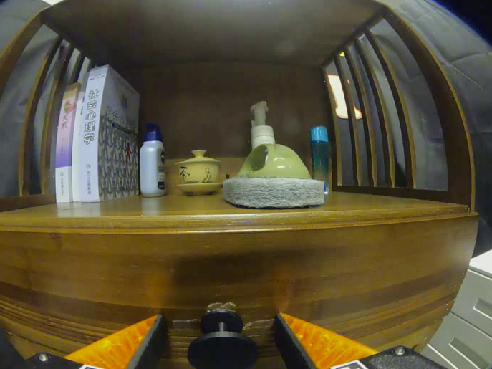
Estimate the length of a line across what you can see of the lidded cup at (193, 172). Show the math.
Actual size ≈ 7.1 cm
Edges: (177, 172), (220, 172)
Size in the image = 220 − 177 = 43 px
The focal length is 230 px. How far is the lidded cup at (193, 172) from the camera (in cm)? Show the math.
Distance from the camera = focal length × actual size ÷ size in the image = 230 × 7.1 ÷ 43 = 38.0 cm
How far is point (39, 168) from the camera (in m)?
0.274
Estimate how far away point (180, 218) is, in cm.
13.5
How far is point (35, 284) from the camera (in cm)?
14.0
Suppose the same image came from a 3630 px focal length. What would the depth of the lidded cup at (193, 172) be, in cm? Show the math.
Distance from the camera = focal length × actual size ÷ size in the image = 3630 × 7.1 ÷ 43 = 599.4 cm
